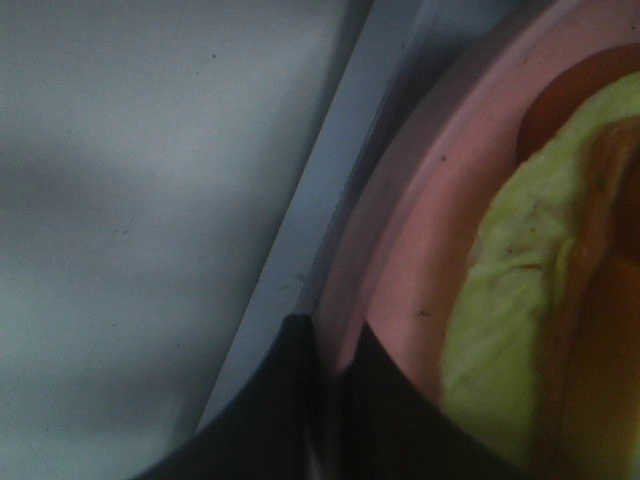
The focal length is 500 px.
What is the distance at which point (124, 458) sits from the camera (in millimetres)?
204

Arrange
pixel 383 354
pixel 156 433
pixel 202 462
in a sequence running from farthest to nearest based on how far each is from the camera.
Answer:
pixel 156 433
pixel 383 354
pixel 202 462

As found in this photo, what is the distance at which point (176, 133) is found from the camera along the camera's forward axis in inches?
7.10

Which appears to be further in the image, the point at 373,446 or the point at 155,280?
the point at 155,280

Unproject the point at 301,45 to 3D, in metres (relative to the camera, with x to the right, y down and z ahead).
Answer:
(-0.007, -0.070, 0.199)

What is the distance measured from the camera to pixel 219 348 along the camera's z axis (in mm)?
215

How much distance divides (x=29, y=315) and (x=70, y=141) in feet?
0.198

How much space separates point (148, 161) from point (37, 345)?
7.4 centimetres

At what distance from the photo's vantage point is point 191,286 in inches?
7.88

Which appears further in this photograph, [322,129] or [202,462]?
[322,129]

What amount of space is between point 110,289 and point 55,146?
54 millimetres

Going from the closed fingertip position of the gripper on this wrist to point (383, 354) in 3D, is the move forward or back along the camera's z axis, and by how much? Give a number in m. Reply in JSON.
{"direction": "back", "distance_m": 0.025}

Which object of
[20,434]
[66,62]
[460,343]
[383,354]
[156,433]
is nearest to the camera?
[383,354]

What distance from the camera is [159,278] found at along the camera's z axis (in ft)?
0.629

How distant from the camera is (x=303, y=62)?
0.201 meters

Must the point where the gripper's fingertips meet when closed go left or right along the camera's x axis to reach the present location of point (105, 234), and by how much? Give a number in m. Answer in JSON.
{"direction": "left", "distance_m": 0.075}

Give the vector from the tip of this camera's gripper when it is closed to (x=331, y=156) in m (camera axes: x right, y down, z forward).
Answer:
(0.004, -0.054, 0.054)

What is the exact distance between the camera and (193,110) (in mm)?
182

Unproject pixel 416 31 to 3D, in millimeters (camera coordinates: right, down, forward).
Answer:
(33, -64, 169)

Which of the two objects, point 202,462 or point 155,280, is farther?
point 155,280

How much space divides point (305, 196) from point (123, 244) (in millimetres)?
68

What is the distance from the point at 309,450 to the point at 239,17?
0.483ft

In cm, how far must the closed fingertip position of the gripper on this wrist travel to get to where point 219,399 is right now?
7.8

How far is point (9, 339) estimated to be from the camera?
0.168m

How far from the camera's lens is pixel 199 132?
0.607 feet

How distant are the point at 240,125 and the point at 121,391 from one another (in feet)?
0.371

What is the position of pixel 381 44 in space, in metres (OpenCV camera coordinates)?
(0.022, -0.062, 0.176)
